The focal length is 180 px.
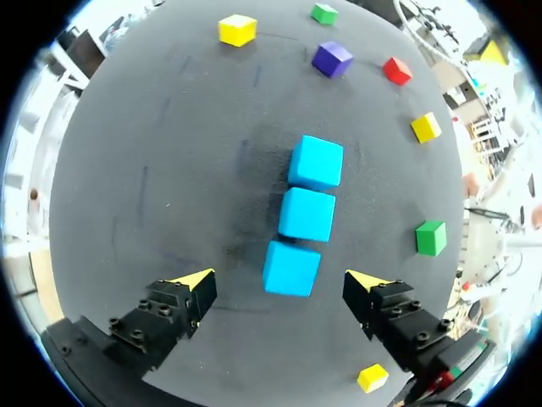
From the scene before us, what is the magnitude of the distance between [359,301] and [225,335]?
11.8cm

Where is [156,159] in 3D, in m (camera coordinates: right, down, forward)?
(-0.104, -0.040, 0.122)

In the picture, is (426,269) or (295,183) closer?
(295,183)

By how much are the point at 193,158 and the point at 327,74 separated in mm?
162

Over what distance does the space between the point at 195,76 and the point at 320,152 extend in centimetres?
14.9

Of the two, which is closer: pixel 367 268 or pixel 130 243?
pixel 130 243

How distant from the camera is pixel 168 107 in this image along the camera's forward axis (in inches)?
4.91

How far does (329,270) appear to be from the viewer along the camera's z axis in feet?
0.461

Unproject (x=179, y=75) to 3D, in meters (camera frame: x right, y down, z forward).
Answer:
(-0.104, -0.138, 0.127)

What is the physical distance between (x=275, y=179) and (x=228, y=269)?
0.259 feet

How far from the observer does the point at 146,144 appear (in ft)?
0.393

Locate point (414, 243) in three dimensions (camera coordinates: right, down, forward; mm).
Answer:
(157, 42, 160)

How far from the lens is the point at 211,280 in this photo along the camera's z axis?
0.100 m

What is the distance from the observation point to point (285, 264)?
105 millimetres

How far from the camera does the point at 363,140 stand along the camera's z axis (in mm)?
154

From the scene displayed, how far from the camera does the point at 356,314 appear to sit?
3.10 inches

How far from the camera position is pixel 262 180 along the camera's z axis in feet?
0.445

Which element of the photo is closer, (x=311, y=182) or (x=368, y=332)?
(x=368, y=332)

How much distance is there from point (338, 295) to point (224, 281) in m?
0.099

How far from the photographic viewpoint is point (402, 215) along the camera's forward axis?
0.158 meters

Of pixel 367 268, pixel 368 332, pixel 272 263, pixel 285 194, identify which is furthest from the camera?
pixel 367 268

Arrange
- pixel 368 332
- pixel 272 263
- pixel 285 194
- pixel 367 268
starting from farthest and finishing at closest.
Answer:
1. pixel 367 268
2. pixel 285 194
3. pixel 272 263
4. pixel 368 332
